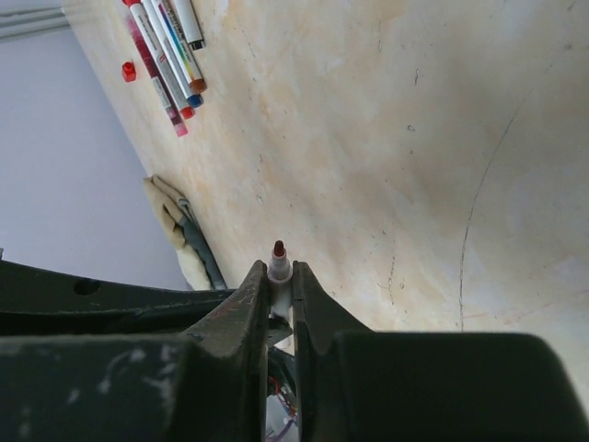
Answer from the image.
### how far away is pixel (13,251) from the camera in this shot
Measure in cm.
~68 centimeters

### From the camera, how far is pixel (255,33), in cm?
~18 centimeters

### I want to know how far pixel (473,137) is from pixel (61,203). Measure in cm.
~80 centimeters

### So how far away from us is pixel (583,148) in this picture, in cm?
~8 centimeters

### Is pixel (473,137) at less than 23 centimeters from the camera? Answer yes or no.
Yes

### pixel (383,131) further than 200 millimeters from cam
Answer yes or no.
No

